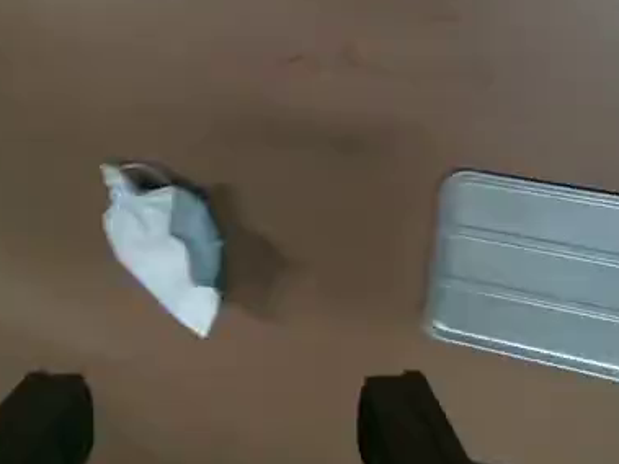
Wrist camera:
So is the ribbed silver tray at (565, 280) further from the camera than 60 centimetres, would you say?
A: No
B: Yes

A: No

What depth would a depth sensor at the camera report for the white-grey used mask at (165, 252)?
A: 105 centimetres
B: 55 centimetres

B: 55 centimetres

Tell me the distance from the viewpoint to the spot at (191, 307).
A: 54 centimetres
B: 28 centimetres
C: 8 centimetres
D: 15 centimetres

A: 54 centimetres

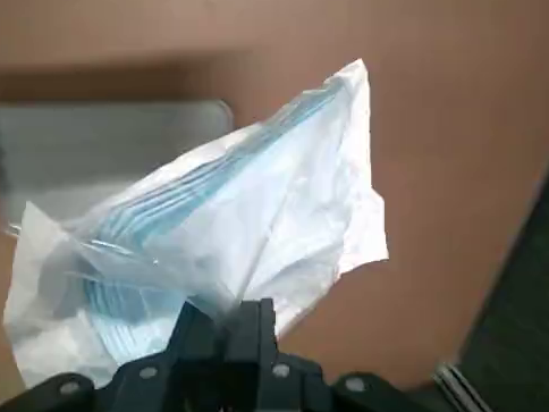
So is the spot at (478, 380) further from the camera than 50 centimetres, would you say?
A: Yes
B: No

A: Yes

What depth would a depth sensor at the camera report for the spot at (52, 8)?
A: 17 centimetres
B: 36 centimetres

B: 36 centimetres

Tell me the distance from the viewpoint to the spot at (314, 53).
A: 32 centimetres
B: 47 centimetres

B: 47 centimetres

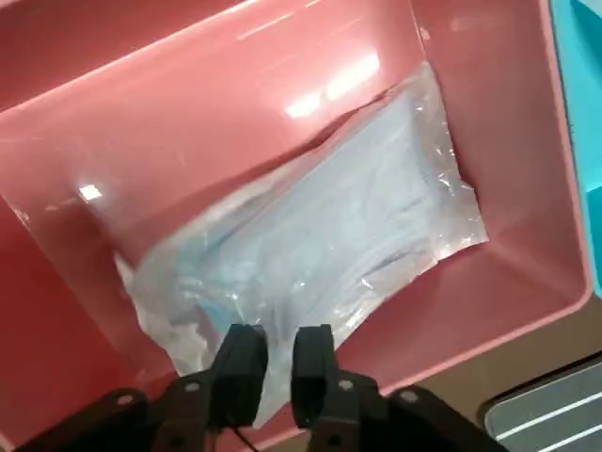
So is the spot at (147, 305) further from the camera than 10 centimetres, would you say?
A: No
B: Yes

B: Yes

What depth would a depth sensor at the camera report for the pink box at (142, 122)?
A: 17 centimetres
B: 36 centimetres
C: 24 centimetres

C: 24 centimetres

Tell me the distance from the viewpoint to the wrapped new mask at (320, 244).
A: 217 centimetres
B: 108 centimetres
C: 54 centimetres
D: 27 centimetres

D: 27 centimetres

